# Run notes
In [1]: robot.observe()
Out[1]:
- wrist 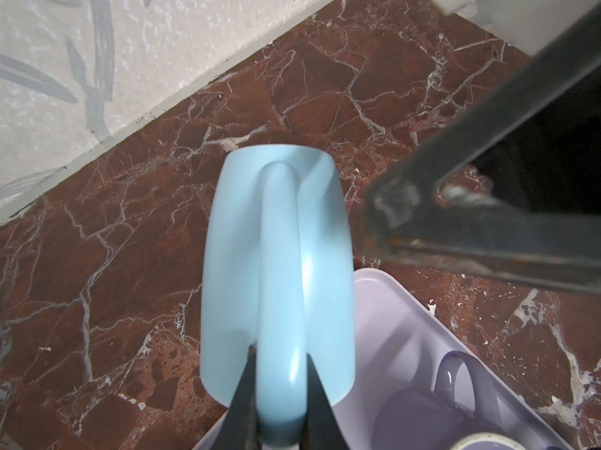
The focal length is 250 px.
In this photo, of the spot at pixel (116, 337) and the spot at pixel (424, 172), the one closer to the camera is the spot at pixel (424, 172).
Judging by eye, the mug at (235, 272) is 0.10 meters from the camera.
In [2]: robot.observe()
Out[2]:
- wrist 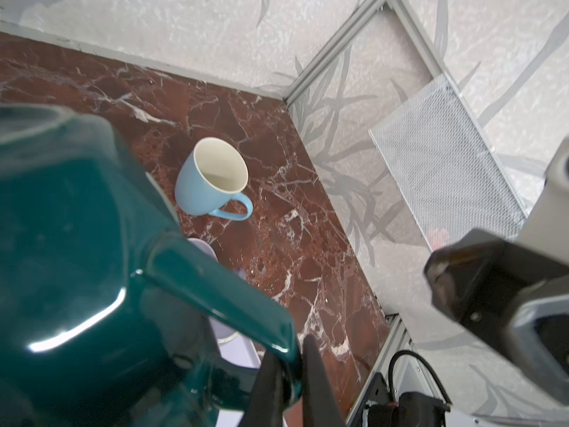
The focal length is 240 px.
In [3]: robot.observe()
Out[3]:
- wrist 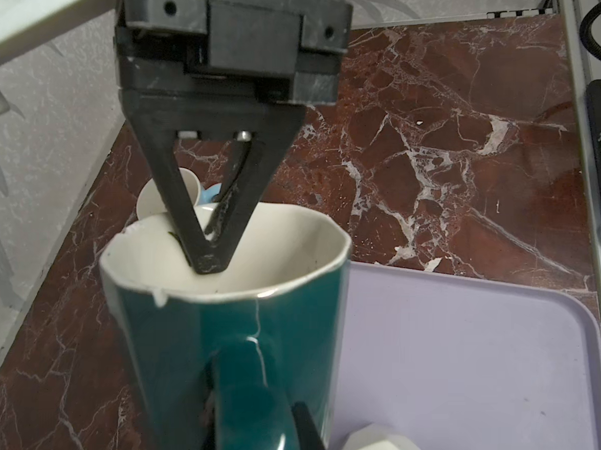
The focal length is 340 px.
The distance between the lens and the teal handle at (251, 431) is 0.07 meters.
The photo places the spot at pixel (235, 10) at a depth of 0.09 meters.
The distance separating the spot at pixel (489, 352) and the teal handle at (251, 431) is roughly 0.36 meters.
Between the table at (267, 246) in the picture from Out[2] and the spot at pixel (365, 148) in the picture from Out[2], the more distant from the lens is the spot at pixel (365, 148) in the picture from Out[2].
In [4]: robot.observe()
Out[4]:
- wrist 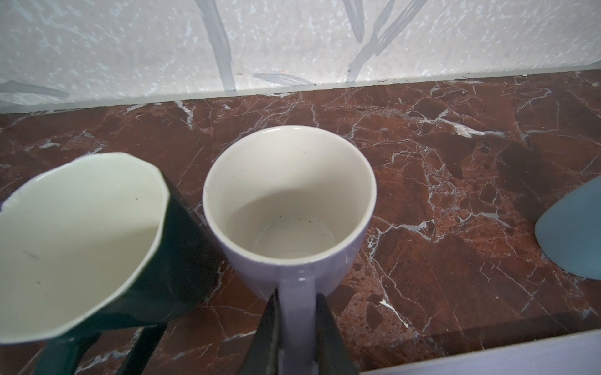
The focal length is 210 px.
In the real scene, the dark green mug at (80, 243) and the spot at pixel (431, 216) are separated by 0.29 meters, point to point.
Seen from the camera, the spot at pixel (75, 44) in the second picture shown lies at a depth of 0.39 meters.
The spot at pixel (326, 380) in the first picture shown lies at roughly 0.11 meters from the camera.
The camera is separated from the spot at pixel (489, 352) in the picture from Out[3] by 0.36 meters.
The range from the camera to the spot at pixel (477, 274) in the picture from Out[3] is 0.40 meters.
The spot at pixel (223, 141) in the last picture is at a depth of 0.27 meters.
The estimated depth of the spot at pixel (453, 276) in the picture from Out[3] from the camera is 0.39 meters.
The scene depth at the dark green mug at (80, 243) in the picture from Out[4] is 0.12 meters.
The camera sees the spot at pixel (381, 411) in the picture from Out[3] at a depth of 0.35 meters.
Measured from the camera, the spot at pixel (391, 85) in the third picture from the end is 0.62 meters away.
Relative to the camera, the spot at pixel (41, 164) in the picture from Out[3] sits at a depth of 0.53 meters.
